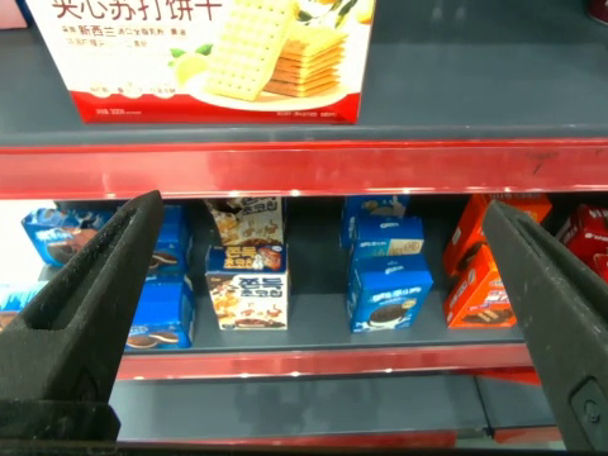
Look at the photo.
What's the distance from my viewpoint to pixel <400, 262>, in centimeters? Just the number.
58.4

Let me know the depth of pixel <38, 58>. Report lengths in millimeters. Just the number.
357

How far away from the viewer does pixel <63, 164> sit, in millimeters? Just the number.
313

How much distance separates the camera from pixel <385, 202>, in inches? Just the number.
24.5

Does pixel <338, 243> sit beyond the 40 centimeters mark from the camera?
yes

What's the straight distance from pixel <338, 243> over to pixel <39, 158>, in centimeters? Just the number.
50.6

